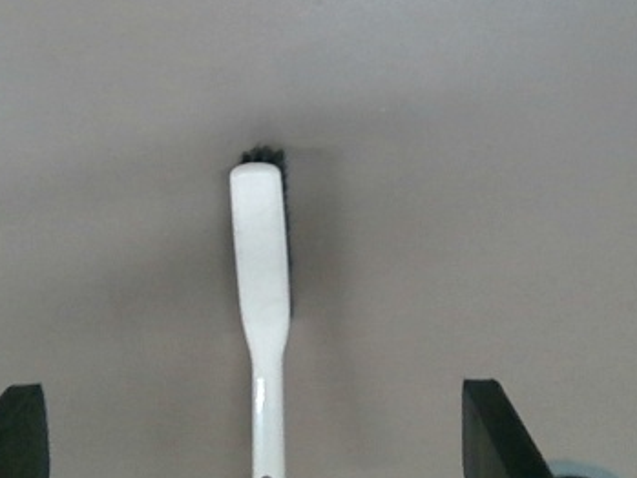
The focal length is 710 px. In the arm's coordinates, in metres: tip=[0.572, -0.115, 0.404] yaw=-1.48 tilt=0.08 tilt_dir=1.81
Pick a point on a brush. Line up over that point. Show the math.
Brush: at (260, 300)
Going straight down, the gripper lands at: (325, 145)
Offset right in the image ≈ -0.048 m
Offset up in the image ≈ -0.111 m
Image right, in the arm's axes = (cos(yaw), sin(yaw)) = (cos(-1.48), sin(-1.48)) = (0.091, -0.996)
Image up, in the arm's axes = (-sin(yaw), cos(yaw)) = (0.996, 0.091)
Move = offset right * image right + offset up * image up = -0.048 * (0.091, -0.996) + (-0.111) * (0.996, 0.091) = (-0.115, 0.038) m
Goal = tip + move = (0.572, -0.115) + (-0.115, 0.038) = (0.457, -0.077) m
Length of the move = sqrt((-0.115)^2 + 0.038^2) = 0.121 m
Lined up before the move (within 0.02 m)? 0.121 >= 0.02, so no
